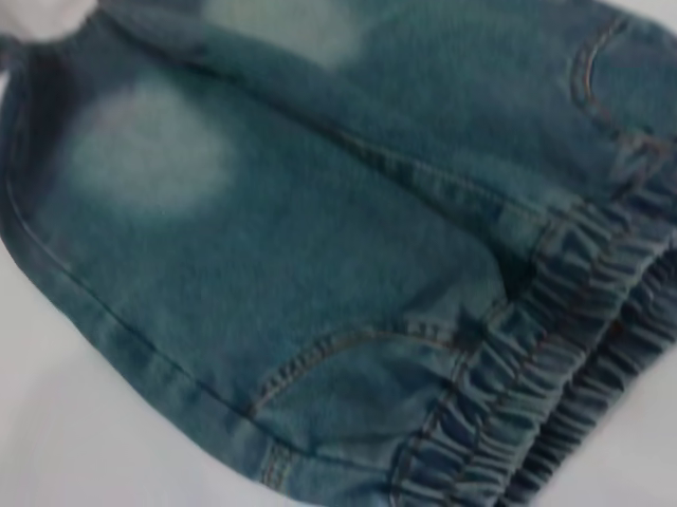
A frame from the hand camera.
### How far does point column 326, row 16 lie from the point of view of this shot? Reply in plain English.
From the viewpoint of this photo, point column 326, row 16 is 44.2 cm away.

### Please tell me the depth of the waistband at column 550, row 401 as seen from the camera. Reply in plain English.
Seen from the camera, the waistband at column 550, row 401 lies at a depth of 26.4 cm.

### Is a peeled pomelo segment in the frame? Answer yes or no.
No.

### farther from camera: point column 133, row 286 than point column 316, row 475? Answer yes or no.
Yes.

